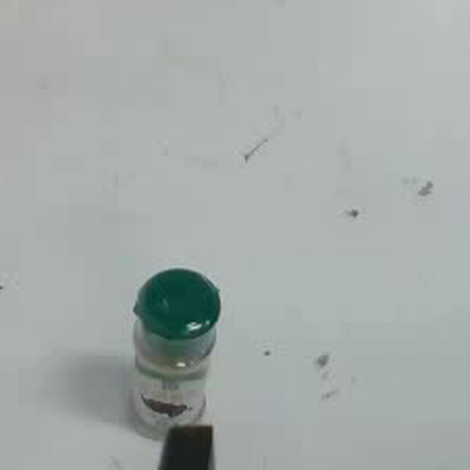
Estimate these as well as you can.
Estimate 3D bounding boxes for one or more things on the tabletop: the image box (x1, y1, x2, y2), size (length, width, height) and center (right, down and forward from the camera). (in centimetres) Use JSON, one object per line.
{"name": "glass bottle with green cap", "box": [133, 268, 220, 433], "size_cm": [3.8, 3.6, 10.3], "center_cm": [-2.8, 6.3, 59.3]}

